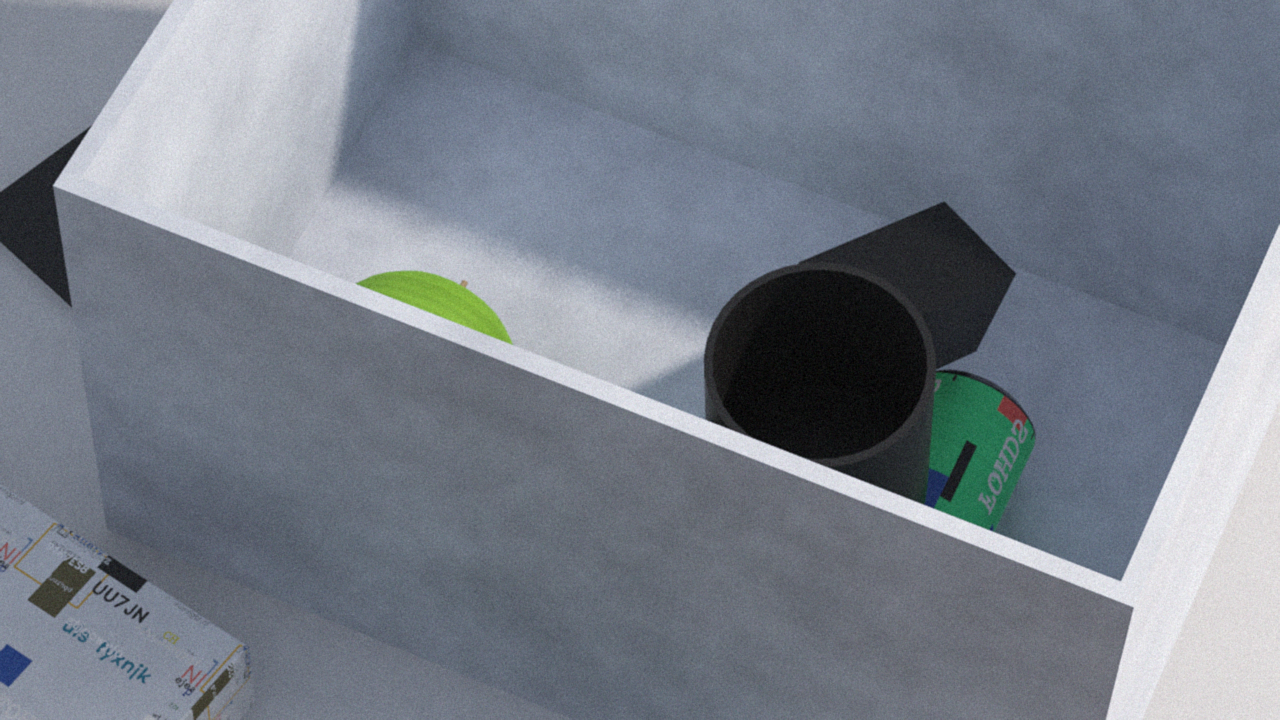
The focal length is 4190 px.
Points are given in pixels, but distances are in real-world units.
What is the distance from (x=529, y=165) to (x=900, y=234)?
18.3 centimetres

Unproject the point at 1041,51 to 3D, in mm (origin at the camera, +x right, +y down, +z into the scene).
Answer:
(146, -112, 1523)

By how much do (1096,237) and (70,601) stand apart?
16.27 inches

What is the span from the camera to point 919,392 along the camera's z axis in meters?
1.460

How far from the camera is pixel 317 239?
1.634 metres

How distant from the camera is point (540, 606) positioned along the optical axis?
1.466m

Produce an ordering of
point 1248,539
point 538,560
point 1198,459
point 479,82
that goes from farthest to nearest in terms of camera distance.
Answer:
point 479,82 > point 1248,539 > point 538,560 > point 1198,459

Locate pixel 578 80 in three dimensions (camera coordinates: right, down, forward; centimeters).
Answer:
(-2.4, -11.1, 166.1)

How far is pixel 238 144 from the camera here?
4.990ft

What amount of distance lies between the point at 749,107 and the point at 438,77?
13.5cm

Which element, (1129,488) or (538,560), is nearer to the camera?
(538,560)

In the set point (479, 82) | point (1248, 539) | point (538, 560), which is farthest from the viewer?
point (479, 82)

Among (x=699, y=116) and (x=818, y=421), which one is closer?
(x=818, y=421)

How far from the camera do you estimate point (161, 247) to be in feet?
4.529

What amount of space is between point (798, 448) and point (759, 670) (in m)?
0.102

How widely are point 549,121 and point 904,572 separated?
1.257 feet

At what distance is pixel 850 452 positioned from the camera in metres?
1.501

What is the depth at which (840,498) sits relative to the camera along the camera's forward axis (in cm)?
132.4

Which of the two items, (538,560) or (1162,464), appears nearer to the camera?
(538,560)

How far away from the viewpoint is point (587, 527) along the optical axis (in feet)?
4.617

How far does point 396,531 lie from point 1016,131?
287 millimetres

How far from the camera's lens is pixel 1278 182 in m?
1.524

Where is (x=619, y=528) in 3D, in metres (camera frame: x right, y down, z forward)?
(-0.007, 0.056, 1.399)
